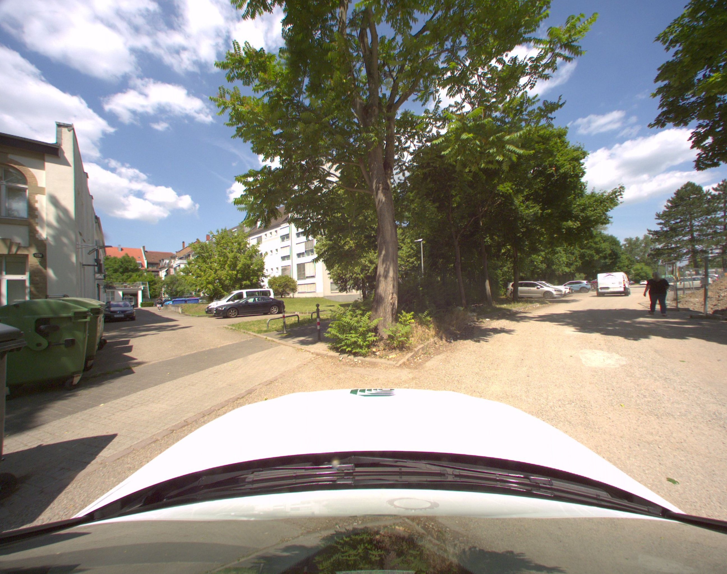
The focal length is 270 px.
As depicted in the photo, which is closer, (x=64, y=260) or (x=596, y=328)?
(x=596, y=328)

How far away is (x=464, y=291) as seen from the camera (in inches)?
548

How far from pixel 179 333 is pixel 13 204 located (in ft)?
28.7

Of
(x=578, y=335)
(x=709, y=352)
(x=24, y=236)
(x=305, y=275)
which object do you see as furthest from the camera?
(x=305, y=275)

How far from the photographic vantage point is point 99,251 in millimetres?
14518

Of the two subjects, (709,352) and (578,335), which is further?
(578,335)

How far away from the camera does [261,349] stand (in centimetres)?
690

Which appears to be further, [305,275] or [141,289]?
[141,289]

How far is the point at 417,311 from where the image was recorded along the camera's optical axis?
846 cm

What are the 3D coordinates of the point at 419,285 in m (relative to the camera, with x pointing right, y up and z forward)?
(1.75, -0.01, 9.36)

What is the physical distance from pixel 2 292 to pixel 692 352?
21501mm

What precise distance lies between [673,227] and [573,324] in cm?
6145

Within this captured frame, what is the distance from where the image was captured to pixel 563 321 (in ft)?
30.9

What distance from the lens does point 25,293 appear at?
11.2 meters

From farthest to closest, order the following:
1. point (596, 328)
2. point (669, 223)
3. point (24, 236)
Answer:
point (669, 223) > point (24, 236) > point (596, 328)

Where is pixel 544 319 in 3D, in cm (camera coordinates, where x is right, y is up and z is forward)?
(660, -126, 1021)

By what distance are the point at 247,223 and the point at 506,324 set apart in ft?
28.8

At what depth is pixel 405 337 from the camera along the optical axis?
5897 millimetres

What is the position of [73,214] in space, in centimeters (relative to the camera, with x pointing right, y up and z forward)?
(-1261, 298, 1160)

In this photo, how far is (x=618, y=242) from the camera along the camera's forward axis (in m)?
59.6

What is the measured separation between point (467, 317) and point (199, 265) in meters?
27.8

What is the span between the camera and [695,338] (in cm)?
617

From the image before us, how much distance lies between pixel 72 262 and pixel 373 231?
44.3ft
